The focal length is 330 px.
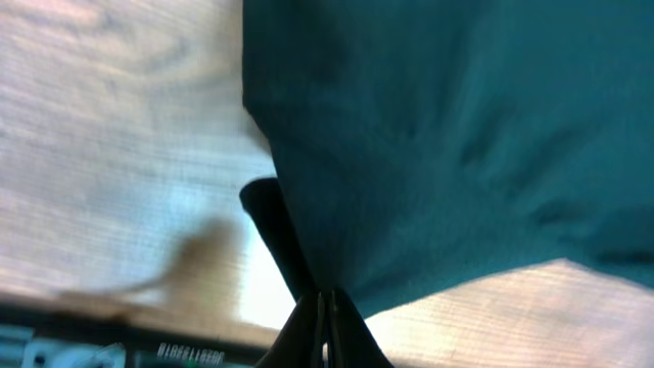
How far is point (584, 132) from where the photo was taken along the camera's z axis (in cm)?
23.5

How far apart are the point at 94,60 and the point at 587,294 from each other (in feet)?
1.365

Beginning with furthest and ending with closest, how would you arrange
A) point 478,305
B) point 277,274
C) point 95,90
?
point 478,305, point 277,274, point 95,90

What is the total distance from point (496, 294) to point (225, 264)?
0.225 m

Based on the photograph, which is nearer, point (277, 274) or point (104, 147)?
point (104, 147)

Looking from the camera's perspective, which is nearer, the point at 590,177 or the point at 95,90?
the point at 95,90

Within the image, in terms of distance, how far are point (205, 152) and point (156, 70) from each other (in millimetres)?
53

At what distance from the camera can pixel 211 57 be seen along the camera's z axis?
0.613 ft

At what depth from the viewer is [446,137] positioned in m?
0.223

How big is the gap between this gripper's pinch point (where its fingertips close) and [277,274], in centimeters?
15.7

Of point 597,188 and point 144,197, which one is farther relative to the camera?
point 597,188

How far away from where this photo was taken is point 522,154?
23.7 centimetres

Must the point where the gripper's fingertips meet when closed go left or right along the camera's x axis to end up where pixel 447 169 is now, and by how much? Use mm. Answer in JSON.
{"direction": "right", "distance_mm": 83}

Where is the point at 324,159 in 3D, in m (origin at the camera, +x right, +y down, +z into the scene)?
(-0.002, -0.015, 0.202)

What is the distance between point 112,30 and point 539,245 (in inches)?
12.62

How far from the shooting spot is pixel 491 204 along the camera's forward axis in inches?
9.63

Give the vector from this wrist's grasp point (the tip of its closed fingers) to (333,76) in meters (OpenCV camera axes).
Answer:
(0.004, -0.099, 0.104)

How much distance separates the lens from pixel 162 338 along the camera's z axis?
0.814 feet

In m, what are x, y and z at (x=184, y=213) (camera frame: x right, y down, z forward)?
(-0.095, 0.019, 0.218)

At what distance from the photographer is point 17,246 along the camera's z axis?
21.0cm

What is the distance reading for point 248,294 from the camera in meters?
0.248

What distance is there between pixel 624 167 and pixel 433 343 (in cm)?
20.7

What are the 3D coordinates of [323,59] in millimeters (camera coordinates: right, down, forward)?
(-3, -74, 196)

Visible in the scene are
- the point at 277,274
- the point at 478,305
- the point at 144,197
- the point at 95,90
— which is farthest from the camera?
the point at 478,305

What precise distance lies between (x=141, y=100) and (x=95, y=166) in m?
0.051

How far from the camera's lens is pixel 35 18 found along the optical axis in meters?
0.169

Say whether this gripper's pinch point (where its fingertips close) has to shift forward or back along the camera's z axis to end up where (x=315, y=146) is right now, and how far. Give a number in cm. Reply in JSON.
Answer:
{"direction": "forward", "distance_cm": 10.6}
